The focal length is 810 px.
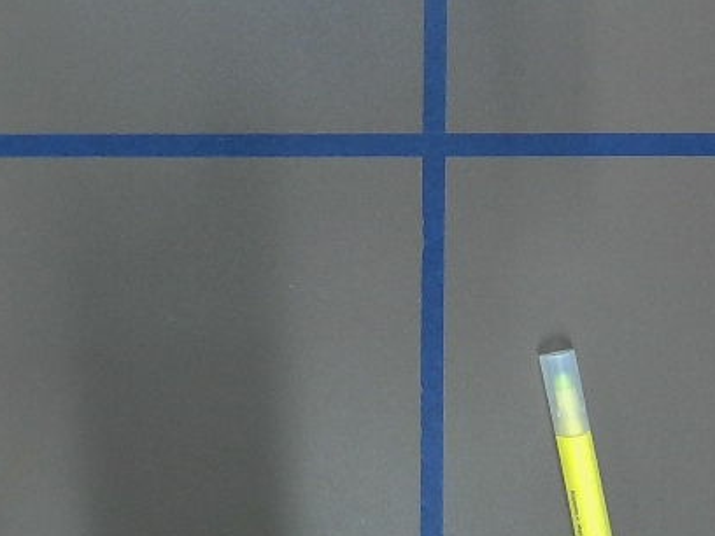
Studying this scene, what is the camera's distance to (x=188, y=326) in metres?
0.36

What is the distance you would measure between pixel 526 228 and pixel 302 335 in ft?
0.36

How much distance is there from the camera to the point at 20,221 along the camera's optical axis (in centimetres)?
36.3

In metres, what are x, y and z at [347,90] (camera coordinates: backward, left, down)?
(-0.360, 0.004, -0.079)

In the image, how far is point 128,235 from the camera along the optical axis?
0.36m

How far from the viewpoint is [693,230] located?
0.36 meters

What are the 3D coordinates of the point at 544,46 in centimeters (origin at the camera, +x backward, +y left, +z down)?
(-35.9, -8.2, -9.8)

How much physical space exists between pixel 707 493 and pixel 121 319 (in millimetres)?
273

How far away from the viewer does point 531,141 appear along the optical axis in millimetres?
359

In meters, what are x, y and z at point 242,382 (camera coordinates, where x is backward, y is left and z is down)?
(-0.362, 0.052, 0.052)

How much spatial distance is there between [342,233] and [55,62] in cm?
14.9

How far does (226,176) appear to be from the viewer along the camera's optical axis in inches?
14.24

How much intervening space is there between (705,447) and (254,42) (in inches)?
10.62

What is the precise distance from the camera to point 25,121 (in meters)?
0.36

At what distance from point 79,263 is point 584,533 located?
0.830 ft

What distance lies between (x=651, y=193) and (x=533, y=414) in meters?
0.11

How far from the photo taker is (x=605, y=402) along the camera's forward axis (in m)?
0.36

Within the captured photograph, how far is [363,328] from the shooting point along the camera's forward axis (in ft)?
1.18
